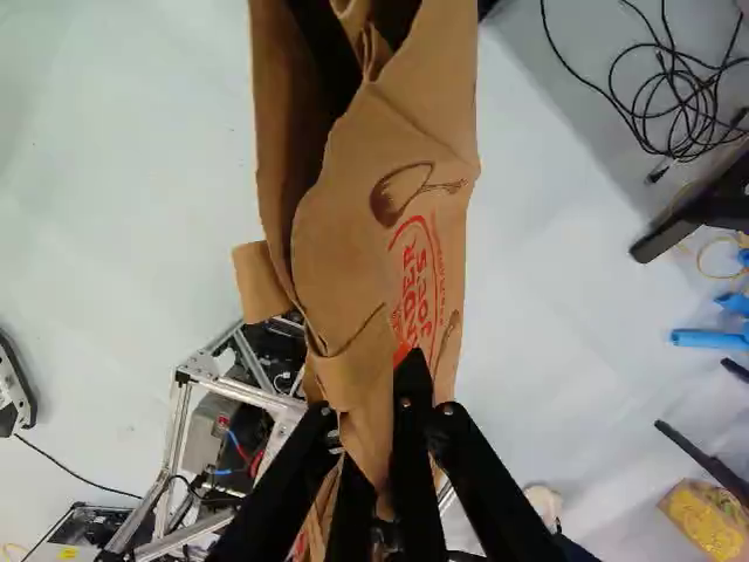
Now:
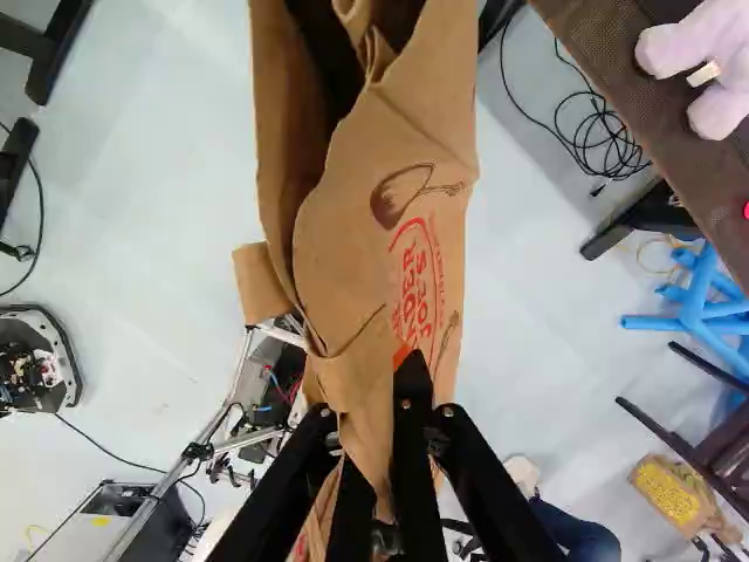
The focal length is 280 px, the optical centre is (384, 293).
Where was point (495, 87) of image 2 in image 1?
[534, 36]
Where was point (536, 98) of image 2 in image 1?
[586, 53]
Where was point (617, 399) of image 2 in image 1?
[656, 423]
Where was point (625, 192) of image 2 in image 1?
[692, 177]
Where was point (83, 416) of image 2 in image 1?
[44, 437]
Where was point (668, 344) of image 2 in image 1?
[721, 362]
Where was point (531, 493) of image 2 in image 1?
[553, 526]
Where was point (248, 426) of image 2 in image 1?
[206, 487]
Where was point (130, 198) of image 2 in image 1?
[65, 186]
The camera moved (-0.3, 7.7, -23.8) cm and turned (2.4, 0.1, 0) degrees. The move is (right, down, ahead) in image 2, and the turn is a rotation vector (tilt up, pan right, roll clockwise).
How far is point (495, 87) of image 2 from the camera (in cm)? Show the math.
In image 1: (534, 36)
Lens distortion: too large to triangulate
Estimated depth ~ 98.4 cm
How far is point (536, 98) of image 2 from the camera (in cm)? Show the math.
In image 1: (586, 53)
Lens distortion: too large to triangulate
Estimated depth ~ 99.4 cm
